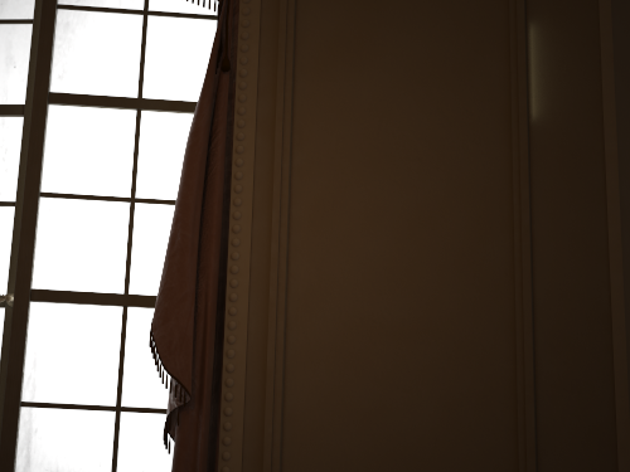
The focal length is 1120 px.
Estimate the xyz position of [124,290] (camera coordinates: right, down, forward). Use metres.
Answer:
(-0.57, 0.16, 3.28)

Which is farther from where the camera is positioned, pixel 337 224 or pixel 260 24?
pixel 260 24

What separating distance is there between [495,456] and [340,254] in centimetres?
67

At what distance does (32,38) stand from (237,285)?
116 cm

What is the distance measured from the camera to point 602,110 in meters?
2.79

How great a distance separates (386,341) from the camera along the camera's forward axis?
2890 mm

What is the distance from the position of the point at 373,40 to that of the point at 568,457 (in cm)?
124

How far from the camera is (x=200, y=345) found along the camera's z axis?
117 inches

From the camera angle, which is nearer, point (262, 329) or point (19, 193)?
point (262, 329)

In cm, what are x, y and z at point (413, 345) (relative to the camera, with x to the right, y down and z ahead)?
(25, 28, 286)

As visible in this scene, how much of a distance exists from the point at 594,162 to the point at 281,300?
872 mm

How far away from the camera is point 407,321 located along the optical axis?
288 centimetres

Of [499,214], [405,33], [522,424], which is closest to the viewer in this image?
[522,424]

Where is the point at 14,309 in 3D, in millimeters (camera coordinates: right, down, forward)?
(-876, 213, 3206)

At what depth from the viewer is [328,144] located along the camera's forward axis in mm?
3089

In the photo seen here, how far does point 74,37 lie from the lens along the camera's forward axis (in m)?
3.47

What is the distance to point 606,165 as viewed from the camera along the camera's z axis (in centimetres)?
275

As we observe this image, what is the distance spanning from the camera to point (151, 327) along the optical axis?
9.89ft

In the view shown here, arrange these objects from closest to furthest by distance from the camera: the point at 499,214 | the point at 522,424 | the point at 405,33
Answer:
the point at 522,424
the point at 499,214
the point at 405,33

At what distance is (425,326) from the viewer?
286 cm

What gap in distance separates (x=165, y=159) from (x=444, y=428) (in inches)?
48.2

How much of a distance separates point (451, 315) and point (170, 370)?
2.45 feet
